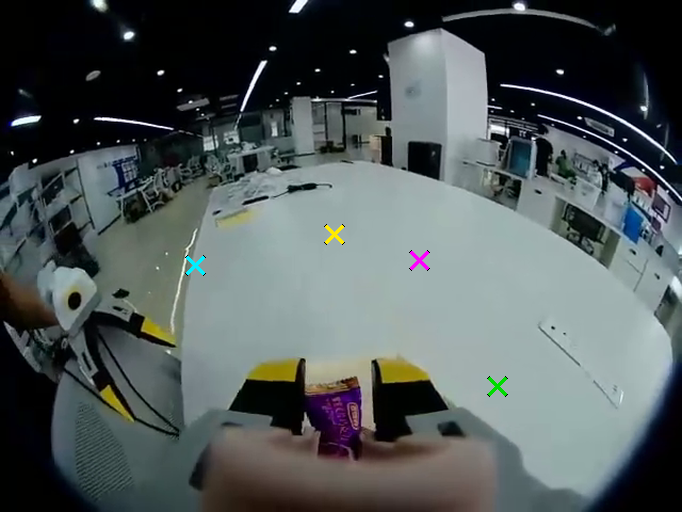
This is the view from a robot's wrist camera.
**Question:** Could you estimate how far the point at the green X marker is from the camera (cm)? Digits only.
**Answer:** 21.6

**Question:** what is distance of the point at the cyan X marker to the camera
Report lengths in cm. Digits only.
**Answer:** 51.3

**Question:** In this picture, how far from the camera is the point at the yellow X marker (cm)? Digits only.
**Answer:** 60.4

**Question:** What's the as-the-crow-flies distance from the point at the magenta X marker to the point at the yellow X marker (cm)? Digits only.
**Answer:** 24.0

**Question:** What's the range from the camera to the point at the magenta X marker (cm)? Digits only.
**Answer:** 47.8

